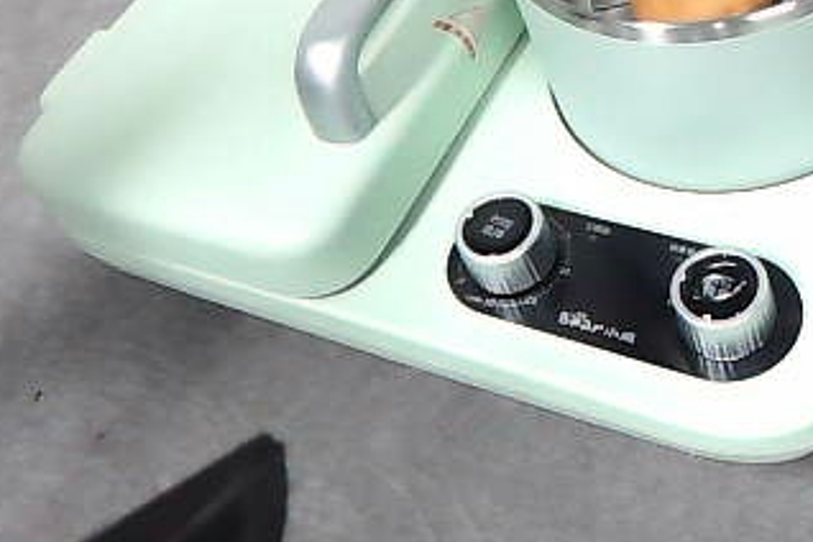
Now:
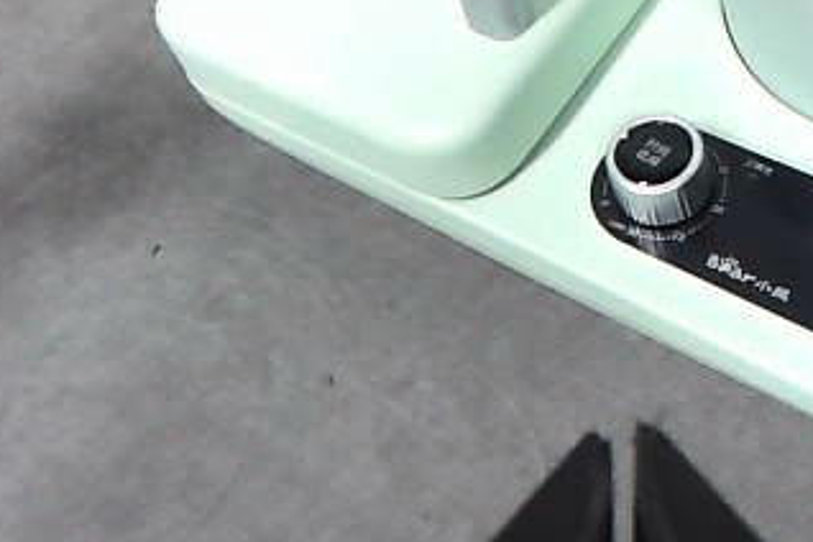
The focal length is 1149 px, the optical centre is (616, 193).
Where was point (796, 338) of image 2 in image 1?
[648, 377]
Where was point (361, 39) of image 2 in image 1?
[217, 161]
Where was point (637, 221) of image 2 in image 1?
[492, 292]
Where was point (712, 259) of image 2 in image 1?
[563, 316]
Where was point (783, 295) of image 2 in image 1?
[630, 338]
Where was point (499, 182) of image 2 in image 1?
[361, 276]
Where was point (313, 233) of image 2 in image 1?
[192, 358]
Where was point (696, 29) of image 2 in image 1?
[528, 115]
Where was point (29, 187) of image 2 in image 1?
out of view
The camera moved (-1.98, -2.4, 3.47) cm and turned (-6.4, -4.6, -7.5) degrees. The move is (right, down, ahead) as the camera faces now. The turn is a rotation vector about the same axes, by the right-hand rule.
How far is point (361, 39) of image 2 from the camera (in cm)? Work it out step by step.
Same point in image 1: (217, 161)
Lens distortion: small
Without the rotation = (217, 161) rotated by (6.4, 4.6, 7.5) degrees = (329, -11)
Disparity in y = -11 - 39 = -50 px
Pixels from centre = -11 - 193 = -204 px
Depth = (focal length * move down - pixels from centre * move ahead) / disparity = (1149 * (-2.4) - (-204) * 3.47) / (-50) = (-2757.6 - (-707.88)) / (-50) = -2049.72 / (-50) = 41.0 cm
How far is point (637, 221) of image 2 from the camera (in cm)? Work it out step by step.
Same point in image 1: (492, 292)
Lens distortion: small
Without the rotation = (492, 292) rotated by (6.4, 4.6, 7.5) degrees = (581, 153)
Disparity in y = 153 - 221 = -68 px
Pixels from centre = 153 - 193 = -40 px
Depth = (focal length * move down - pixels from centre * move ahead) / disparity = (1149 * (-2.4) - (-40) * 3.47) / (-68) = (-2757.6 - (-138.8)) / (-68) = -2618.8 / (-68) = 38.5 cm
